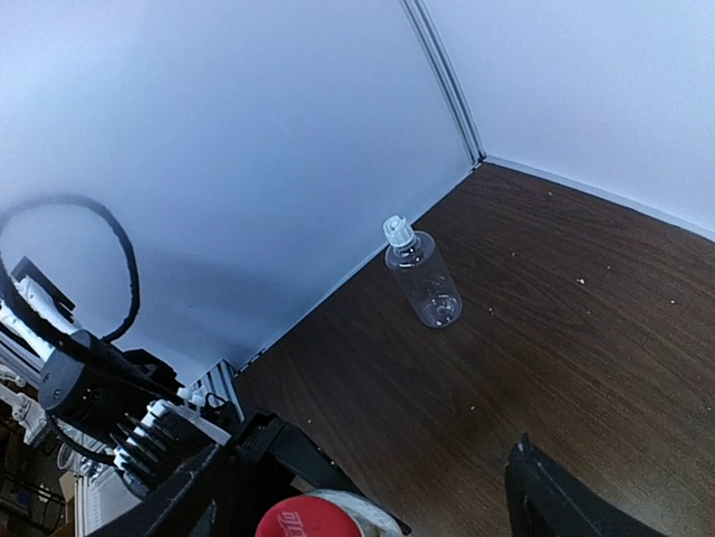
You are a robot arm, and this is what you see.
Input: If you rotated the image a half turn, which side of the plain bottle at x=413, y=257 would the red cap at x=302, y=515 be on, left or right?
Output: right
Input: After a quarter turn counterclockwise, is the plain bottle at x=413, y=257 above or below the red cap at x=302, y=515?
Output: above
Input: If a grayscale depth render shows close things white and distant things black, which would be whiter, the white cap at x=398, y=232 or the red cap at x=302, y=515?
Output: the red cap
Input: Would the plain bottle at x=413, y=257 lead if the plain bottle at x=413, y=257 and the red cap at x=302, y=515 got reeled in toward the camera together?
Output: no
